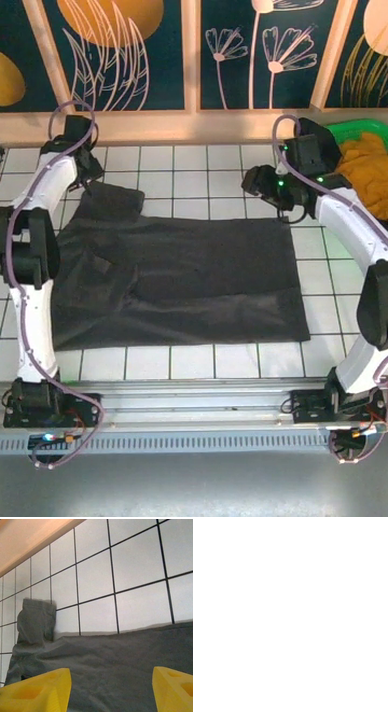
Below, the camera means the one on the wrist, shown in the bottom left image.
### which way to nudge the arm for the sleeve at pixel 36,623, left or right
Left.

### how far ahead along the gripper direction is the sleeve at pixel 36,623
I need it in cm. Roughly is fine. Don't use digits.
Thirty-three centimetres.

